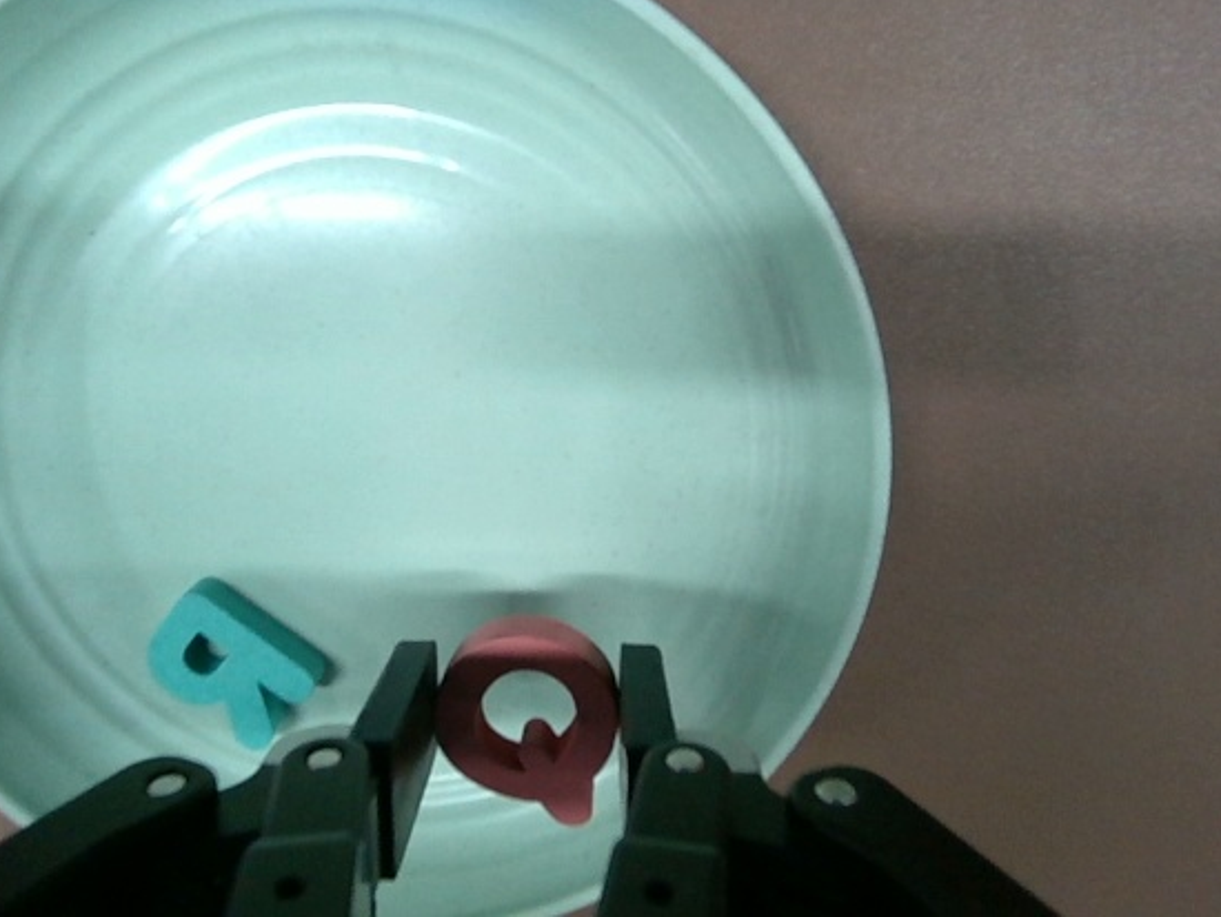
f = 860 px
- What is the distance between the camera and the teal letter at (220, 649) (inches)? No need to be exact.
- 7 inches
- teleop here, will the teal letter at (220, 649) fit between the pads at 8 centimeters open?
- Yes
